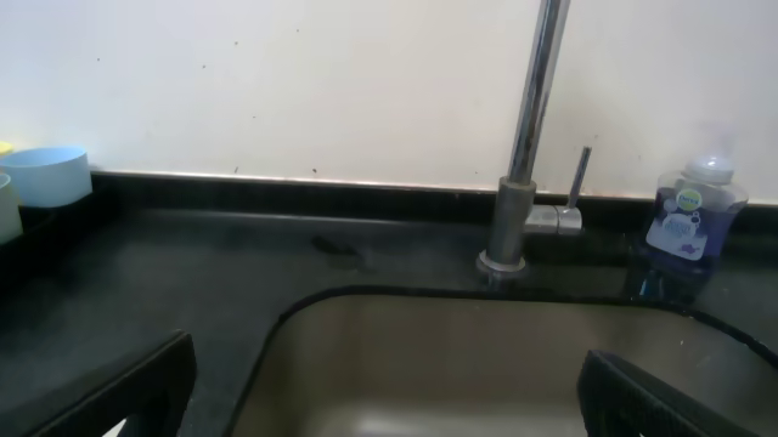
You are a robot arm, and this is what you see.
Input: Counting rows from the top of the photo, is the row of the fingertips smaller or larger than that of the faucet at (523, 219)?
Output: larger
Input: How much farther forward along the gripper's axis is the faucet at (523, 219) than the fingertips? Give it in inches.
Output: 11.4
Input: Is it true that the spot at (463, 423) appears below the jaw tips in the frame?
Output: yes
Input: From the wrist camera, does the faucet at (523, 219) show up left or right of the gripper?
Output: right
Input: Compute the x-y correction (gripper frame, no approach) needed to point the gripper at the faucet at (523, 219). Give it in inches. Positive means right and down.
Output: [5.2, 4.4]
